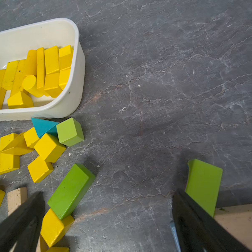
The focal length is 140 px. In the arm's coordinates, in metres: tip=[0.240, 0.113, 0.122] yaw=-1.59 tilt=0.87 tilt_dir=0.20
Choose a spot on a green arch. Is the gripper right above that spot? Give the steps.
Green arch: at (203, 185)
Going straight down, the gripper lands at: (127, 192)
Offset right in the image ≈ 0.088 m
Offset up in the image ≈ 0.010 m
Image right, in the arm's axes = (cos(yaw), sin(yaw)) = (cos(-1.59), sin(-1.59)) = (-0.019, -1.000)
Image up, in the arm's axes = (-sin(yaw), cos(yaw)) = (1.000, -0.019)
Move = offset right × image right + offset up × image up = 0.088 × (-0.019, -1.000) + 0.010 × (1.000, -0.019) = (0.008, -0.088) m
Target = tip + move = (0.240, 0.113) + (0.008, -0.088) = (0.248, 0.025) m
Distance to move = √(0.008² + (-0.088)²) = 0.088 m
Lined up (within 0.02 m)? 0.088 ≥ 0.02, so no
